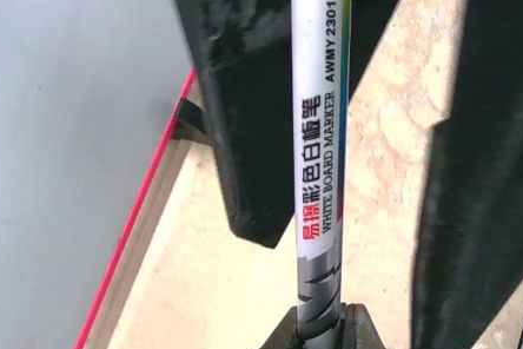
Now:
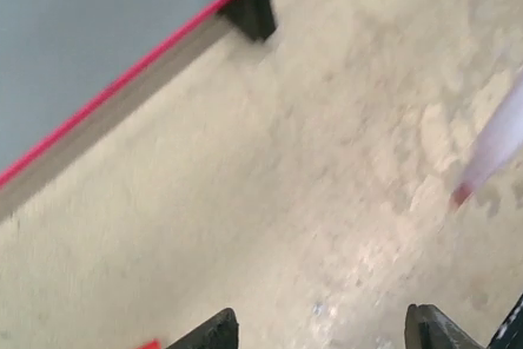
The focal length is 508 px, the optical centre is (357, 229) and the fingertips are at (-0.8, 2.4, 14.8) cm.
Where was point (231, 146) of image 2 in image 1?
[230, 232]
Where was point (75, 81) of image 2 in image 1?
[93, 253]
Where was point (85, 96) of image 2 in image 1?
[105, 258]
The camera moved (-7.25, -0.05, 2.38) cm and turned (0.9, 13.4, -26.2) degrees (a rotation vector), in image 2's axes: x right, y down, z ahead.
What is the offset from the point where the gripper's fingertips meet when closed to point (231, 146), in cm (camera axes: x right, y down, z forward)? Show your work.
In image 1: (230, 232)
Lens distortion: small
With the camera's turn undone = (230, 232) rotated by (-0.9, -13.4, 26.2) degrees = (109, 151)
Parallax in x = 109 − 231 = -122 px
Pixels from centre = 109 − 357 = -248 px
Depth = (focal length × move right − pixels from centre × move ahead) / parallax = (508 × (-7.25) − (-248) × 2.38) / (-122) = (-3683 − (-590.24)) / (-122) = -3092.76 / (-122) = 25.4 cm
Right of the camera = (x − centre x) × depth / focal length = (231 − 357) × 25.4 / 508 = -6.3 cm
Down from the camera = (y − centre y) × depth / focal length = (146 − 229) × 25.4 / 508 = -4.1 cm
Offset = (right, down, depth) − fingertips = (-6.3, -4.1, 25.4) − (-0.8, 2.4, 14.8) = (-5.5, -6.5, 10.6) cm
Between the fingers? no
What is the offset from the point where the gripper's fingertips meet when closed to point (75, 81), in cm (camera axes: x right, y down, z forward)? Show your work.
In image 1: (93, 253)
Lens distortion: small
With the camera's turn undone = (93, 253) rotated by (-0.9, -13.4, 26.2) degrees = (-59, 97)
Parallax in x = -59 − 75 = -134 px
Pixels from centre = -59 − 357 = -416 px
Depth = (focal length × move right − pixels from centre × move ahead) / parallax = (508 × (-7.25) − (-416) × 2.38) / (-134) = (-3683 − (-990.08)) / (-134) = -2692.92 / (-134) = 20.1 cm
Right of the camera = (x − centre x) × depth / focal length = (75 − 357) × 20.1 / 508 = -11.2 cm
Down from the camera = (y − centre y) × depth / focal length = (81 − 229) × 20.1 / 508 = -5.9 cm
Offset = (right, down, depth) − fingertips = (-11.2, -5.9, 20.1) − (-0.8, 2.4, 14.8) = (-10.4, -8.3, 5.3) cm
Between the fingers? no
